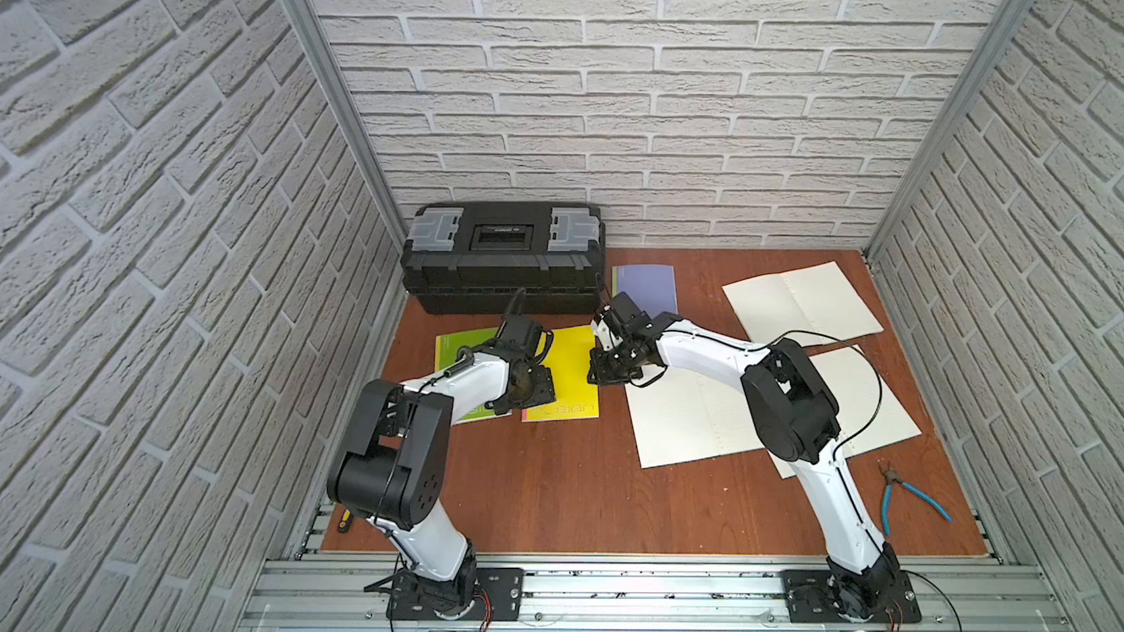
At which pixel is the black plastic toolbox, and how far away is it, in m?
(466, 257), 0.971 m
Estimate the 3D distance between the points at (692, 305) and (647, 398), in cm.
26.1
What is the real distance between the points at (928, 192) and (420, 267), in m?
1.086
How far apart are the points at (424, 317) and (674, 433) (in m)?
0.600
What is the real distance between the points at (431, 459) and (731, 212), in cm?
92.8
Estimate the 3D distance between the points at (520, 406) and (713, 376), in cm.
36.6
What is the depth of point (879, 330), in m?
1.080
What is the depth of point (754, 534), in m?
0.818
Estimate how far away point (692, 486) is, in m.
0.868
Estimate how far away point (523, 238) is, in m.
0.998
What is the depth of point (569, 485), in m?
0.868
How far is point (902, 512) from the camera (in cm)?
84.4
